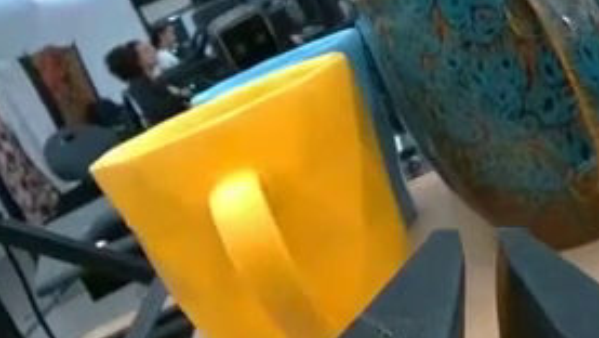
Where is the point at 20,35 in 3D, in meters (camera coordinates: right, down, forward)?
(-1.546, -0.759, 4.241)

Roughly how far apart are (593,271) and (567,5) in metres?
0.10

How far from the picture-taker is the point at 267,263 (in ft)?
0.56

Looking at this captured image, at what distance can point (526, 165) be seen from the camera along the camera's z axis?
0.748ft

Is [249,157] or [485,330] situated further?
[485,330]

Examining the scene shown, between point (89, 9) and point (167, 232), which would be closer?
point (167, 232)

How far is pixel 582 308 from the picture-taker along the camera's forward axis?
7.3 cm

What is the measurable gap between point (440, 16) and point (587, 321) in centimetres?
15.7

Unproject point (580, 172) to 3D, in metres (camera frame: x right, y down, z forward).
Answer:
(0.094, 0.001, 0.223)

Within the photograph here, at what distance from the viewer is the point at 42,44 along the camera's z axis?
4.26 m

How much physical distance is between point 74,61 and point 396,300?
14.870ft

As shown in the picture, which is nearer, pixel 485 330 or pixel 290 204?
pixel 290 204

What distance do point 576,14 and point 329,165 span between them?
8.3cm

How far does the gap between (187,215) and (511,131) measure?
4.13 inches

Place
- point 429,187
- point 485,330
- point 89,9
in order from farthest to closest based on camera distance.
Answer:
point 89,9 → point 429,187 → point 485,330

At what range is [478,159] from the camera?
0.774 ft

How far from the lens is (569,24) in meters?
0.17

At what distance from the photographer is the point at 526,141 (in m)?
0.22

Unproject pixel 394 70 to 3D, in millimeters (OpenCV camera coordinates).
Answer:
(33, -34, 239)

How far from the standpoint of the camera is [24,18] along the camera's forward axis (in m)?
4.24

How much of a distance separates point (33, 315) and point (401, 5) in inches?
31.80

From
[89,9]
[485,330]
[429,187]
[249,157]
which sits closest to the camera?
[249,157]

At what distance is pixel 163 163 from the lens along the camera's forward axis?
0.655 feet
